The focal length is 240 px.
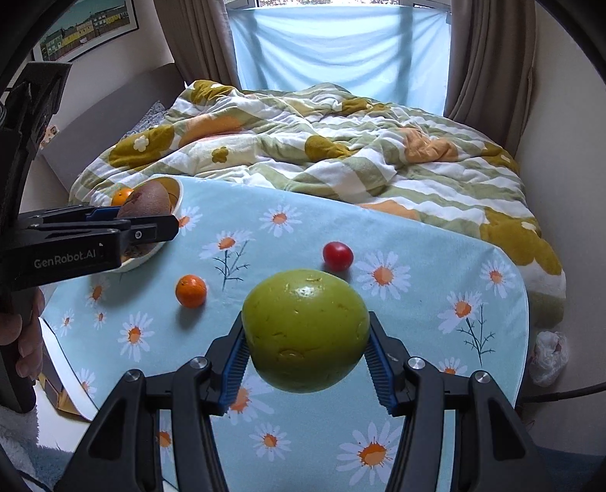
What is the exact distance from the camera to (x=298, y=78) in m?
1.24

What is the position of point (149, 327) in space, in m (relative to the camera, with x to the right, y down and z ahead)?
(-0.183, 0.094, 0.227)

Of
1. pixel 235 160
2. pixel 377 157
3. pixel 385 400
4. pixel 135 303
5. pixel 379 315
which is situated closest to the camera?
pixel 385 400

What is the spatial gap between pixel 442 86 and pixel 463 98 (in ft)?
0.68

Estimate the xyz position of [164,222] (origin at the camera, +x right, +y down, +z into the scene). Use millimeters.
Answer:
(-95, -17, 142)

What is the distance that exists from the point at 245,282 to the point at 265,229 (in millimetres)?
77

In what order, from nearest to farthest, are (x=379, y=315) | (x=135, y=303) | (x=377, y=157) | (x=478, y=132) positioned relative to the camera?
(x=379, y=315), (x=135, y=303), (x=377, y=157), (x=478, y=132)

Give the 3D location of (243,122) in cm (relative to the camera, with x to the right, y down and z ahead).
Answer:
(-23.6, -49.9, 84.2)

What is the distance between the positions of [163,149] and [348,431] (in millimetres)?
1061

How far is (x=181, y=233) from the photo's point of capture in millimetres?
312

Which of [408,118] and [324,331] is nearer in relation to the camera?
[324,331]

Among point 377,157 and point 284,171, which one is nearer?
point 377,157

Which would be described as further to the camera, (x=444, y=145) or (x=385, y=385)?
(x=444, y=145)

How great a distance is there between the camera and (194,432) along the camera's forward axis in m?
0.04

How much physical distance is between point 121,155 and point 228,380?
44.08 inches

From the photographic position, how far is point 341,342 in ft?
0.27

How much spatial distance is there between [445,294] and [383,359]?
18.8 centimetres

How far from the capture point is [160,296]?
25.2 cm

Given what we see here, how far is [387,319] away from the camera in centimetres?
21.2

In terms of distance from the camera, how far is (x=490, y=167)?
0.61 metres

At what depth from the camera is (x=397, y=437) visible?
0.14 m

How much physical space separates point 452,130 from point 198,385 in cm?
114.4

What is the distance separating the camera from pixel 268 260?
0.880 ft
